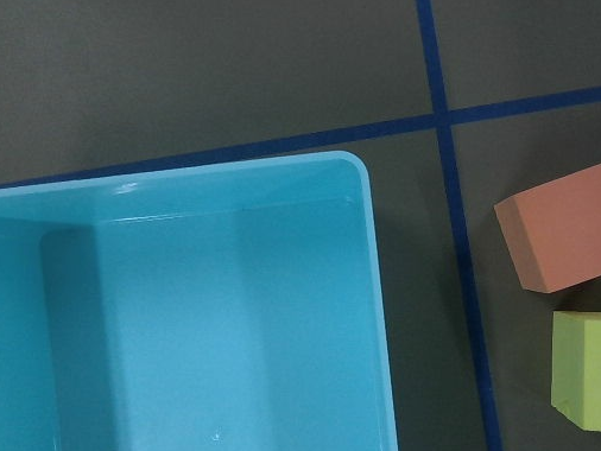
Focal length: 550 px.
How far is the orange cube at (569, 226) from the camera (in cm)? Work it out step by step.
Physical size ~ 5.9 cm
Endpoints: (554, 181), (588, 278)
Size in pixels = sqrt((588 - 554)**2 + (278 - 181)**2) = 103 px
Depth = focal length * physical size / size in pixels = 550 * 5.9 / 103 = 31.5 cm
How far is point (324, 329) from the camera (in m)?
0.377
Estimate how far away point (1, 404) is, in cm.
33.5
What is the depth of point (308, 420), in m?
0.376
